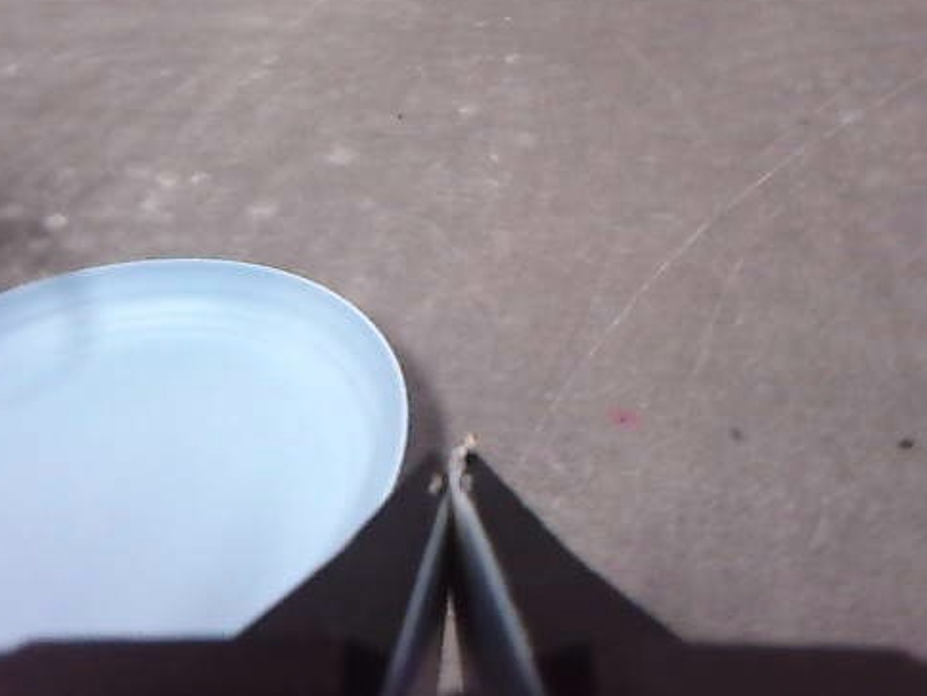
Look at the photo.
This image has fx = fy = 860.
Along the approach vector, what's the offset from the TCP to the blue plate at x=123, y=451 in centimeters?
approximately 14.5 centimeters
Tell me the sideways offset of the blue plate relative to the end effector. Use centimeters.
11.3 centimeters left
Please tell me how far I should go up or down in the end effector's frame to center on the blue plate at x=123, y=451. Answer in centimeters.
8.2 centimeters down
